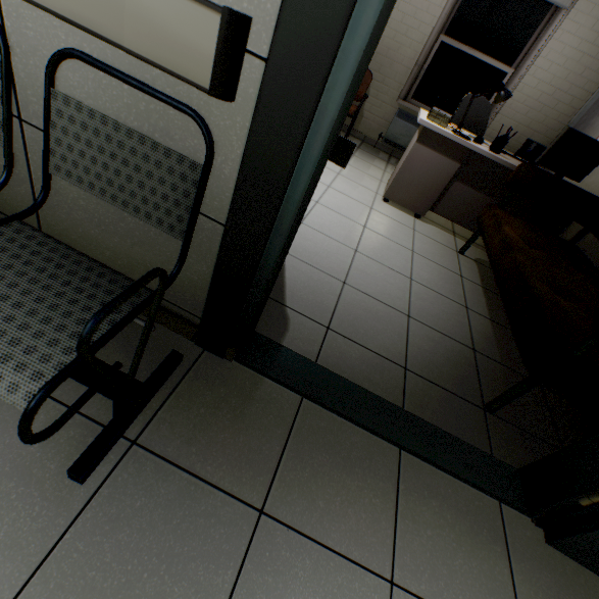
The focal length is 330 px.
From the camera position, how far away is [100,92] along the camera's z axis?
967 mm

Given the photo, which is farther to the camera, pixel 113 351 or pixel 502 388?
pixel 502 388

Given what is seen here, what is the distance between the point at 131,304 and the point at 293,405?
83 centimetres

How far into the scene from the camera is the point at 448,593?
1168 millimetres

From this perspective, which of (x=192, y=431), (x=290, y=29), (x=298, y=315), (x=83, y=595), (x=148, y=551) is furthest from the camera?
(x=298, y=315)

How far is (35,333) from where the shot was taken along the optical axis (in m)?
0.79

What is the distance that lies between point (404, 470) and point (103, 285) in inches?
54.7

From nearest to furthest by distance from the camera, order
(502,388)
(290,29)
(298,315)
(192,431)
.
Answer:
(290,29), (192,431), (298,315), (502,388)

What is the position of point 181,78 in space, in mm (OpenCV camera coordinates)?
(-305, -572, 829)

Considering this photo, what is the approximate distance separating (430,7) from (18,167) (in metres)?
5.26

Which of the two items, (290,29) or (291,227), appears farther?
(291,227)

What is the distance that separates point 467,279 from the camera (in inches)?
121

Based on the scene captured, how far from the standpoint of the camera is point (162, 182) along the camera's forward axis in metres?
0.97

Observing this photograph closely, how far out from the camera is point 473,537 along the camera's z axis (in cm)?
135

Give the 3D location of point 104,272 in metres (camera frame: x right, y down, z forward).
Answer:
(-0.61, -0.08, 1.00)

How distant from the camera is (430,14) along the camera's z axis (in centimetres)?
429

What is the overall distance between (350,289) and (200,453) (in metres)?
1.43

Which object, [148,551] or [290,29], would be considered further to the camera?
[148,551]

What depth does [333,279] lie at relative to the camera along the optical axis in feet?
7.44

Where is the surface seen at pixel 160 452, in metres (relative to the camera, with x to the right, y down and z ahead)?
(-0.48, 0.53, 1.14)

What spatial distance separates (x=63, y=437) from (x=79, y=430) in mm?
44

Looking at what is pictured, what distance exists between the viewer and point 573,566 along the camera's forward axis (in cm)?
142

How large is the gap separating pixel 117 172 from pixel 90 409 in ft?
2.68
